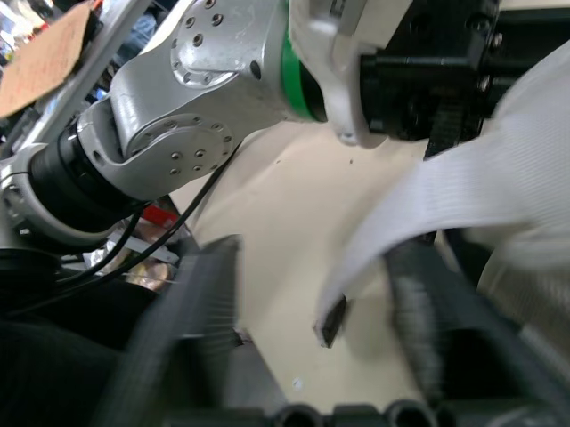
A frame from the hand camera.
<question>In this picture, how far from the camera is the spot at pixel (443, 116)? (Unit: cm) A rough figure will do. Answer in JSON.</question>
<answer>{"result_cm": 12}</answer>
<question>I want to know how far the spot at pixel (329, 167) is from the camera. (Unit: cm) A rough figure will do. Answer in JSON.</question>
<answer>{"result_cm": 21}</answer>
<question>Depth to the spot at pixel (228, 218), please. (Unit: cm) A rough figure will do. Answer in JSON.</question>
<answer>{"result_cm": 25}</answer>
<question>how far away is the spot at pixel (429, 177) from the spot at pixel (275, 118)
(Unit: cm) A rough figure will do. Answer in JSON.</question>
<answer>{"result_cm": 9}</answer>
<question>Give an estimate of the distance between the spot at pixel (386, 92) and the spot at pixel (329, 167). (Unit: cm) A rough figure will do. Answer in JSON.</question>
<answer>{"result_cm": 9}</answer>
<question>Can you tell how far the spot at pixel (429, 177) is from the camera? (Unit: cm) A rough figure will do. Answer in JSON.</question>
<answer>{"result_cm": 10}</answer>
